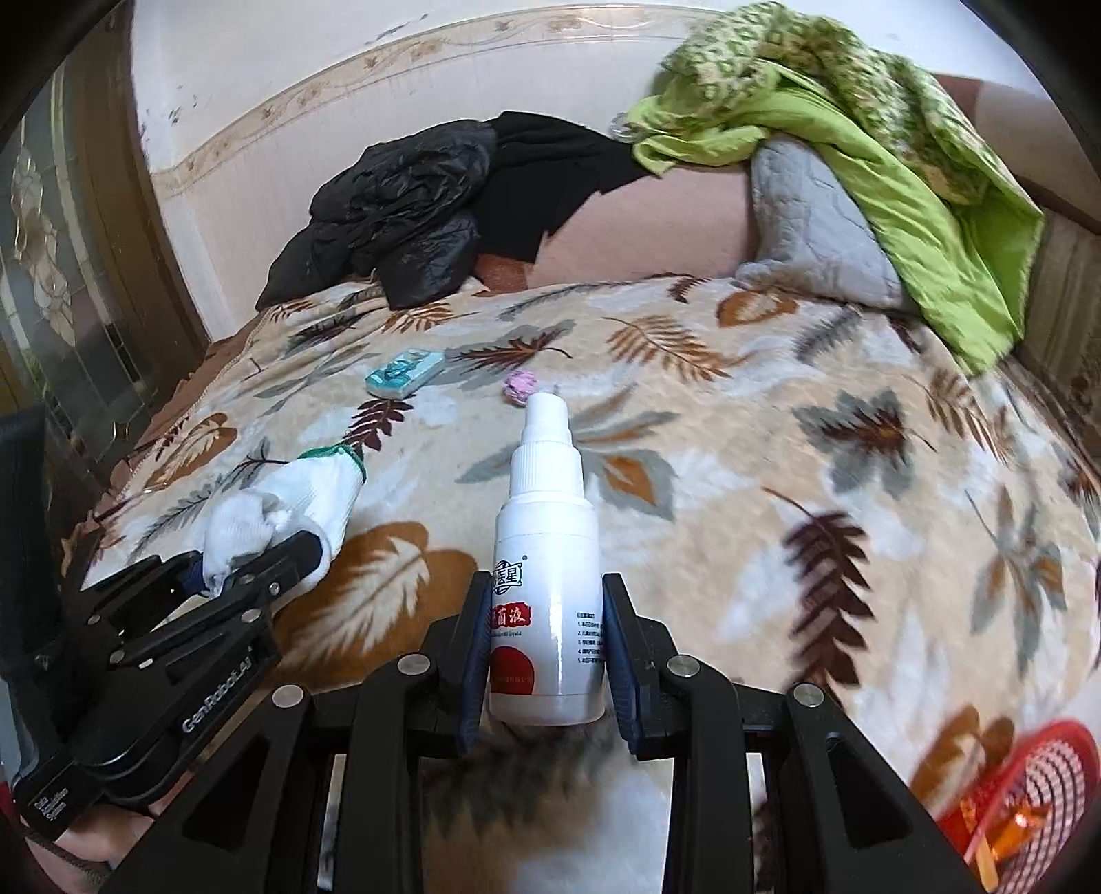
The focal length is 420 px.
Euclidean the teal packet seen at [404, 372]–the blanket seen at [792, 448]: 0.35 m
the teal packet depth estimate: 0.40 m
distance from the glove seen at [290, 503] to the white spray bottle seen at [548, 551]: 0.14 m
the white spray bottle width, estimated: 0.03 m
the white spray bottle camera distance: 0.10 m
